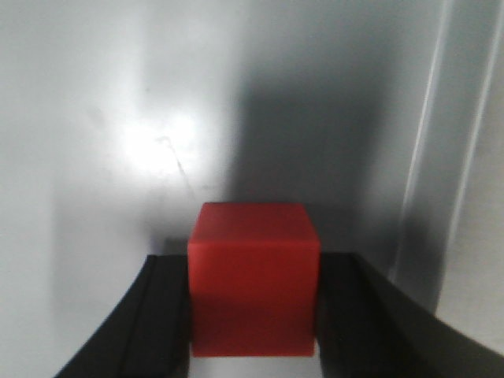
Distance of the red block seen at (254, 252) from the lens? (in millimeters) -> 105 millimeters
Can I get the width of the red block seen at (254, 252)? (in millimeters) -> 35 millimeters
